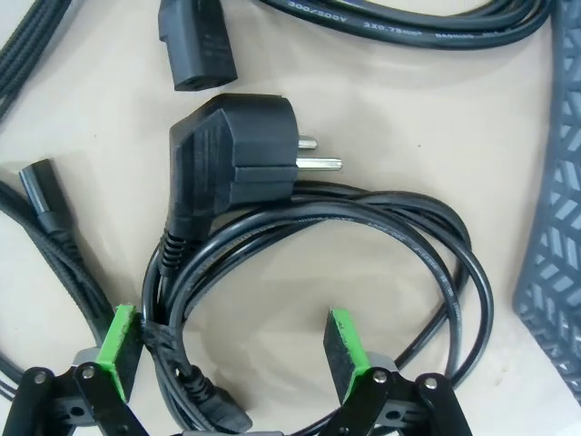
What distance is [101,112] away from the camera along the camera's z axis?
0.365ft

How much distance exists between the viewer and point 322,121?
11.9 cm

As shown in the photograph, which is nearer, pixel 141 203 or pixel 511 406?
pixel 141 203

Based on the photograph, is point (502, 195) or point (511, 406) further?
point (511, 406)

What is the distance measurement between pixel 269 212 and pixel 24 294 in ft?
0.498

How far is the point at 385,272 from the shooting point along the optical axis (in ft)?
0.472

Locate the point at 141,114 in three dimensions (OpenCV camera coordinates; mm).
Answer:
(-57, -43, 113)

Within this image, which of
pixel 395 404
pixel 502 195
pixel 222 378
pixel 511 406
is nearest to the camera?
pixel 395 404

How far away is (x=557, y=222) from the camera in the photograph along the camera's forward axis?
4.79 inches

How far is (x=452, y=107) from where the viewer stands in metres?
0.119

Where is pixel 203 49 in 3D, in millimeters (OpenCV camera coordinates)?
(-27, -55, 90)

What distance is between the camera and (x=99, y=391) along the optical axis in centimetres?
7.0

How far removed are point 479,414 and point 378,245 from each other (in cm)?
18.7

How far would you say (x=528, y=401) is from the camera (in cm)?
20.5

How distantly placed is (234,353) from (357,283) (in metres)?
0.070

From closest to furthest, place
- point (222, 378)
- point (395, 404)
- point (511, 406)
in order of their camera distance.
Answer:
1. point (395, 404)
2. point (222, 378)
3. point (511, 406)

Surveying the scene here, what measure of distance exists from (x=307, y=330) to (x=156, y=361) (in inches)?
2.80

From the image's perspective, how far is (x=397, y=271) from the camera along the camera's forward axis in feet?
0.473

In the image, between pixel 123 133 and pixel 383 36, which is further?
pixel 123 133

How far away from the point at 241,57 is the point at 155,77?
33 millimetres

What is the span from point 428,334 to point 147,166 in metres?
0.151

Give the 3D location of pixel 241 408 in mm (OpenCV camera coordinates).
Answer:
(-27, 99, 161)

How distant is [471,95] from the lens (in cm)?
11.7
